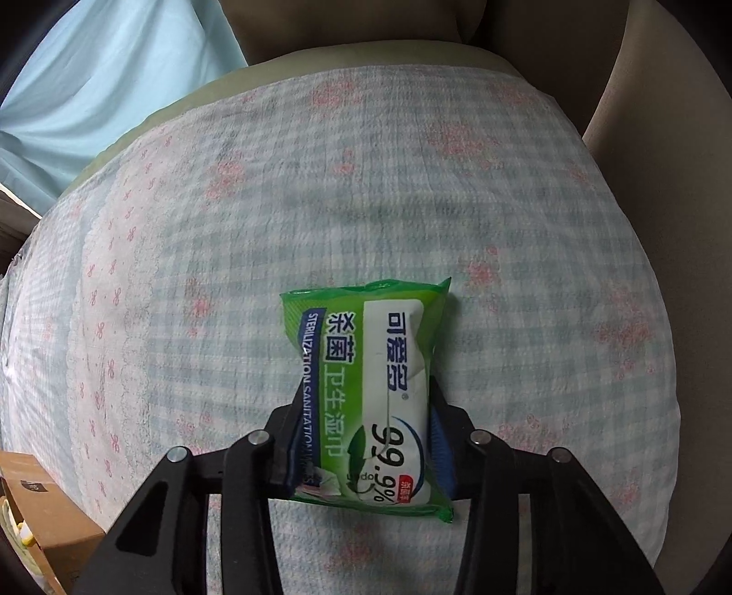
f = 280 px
In the actual world, the spot at pixel column 552, row 442 is how far from the spot at pixel column 411, row 292?
It comes to 10.7 centimeters.
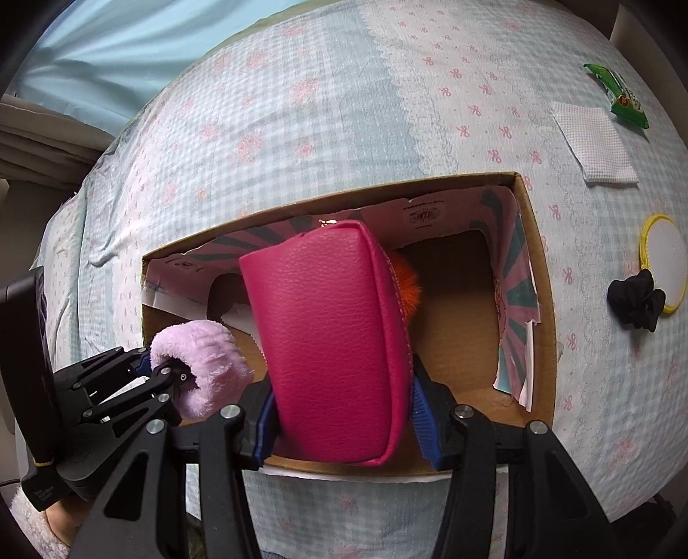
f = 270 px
In the actual world, the spot at pixel column 349, row 155 is how far from the spot at pixel column 392, row 88?
It comes to 10.9 centimeters.
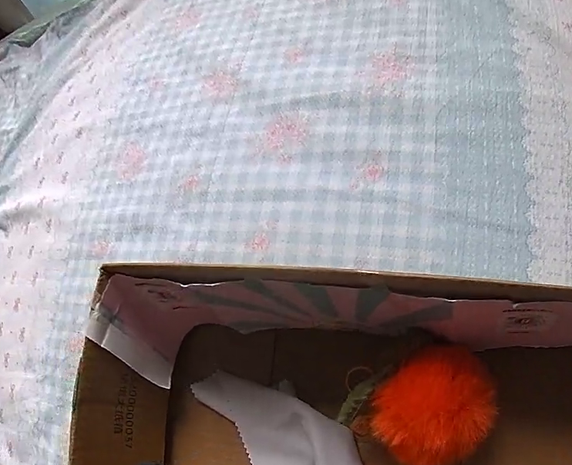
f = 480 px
In the actual world, the spot at pixel column 566, row 96 is how far from the spot at pixel column 213, row 169?
It comes to 30.9 centimeters.
